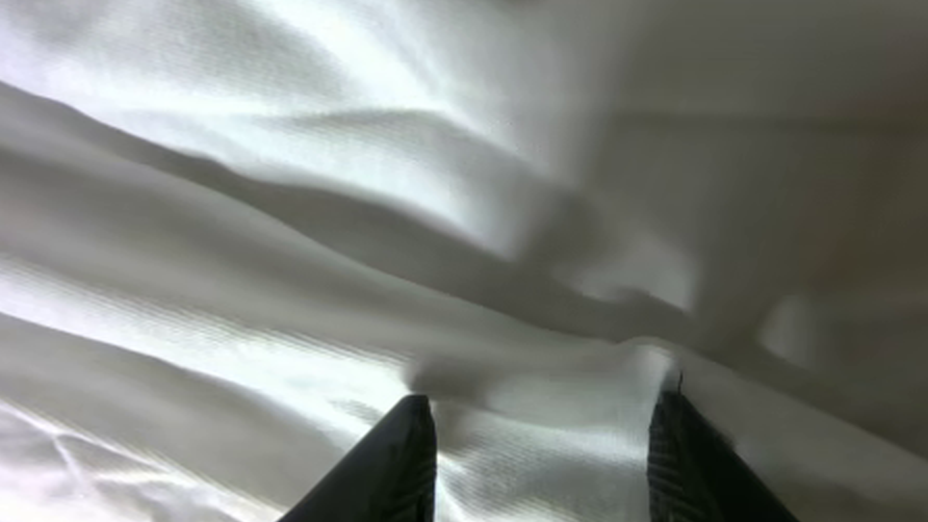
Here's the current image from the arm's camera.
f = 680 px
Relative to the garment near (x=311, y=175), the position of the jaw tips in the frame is lower.
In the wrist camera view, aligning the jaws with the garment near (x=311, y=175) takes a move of 3.5 cm to the left and 3.2 cm up.
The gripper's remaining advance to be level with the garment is 2.2 cm.
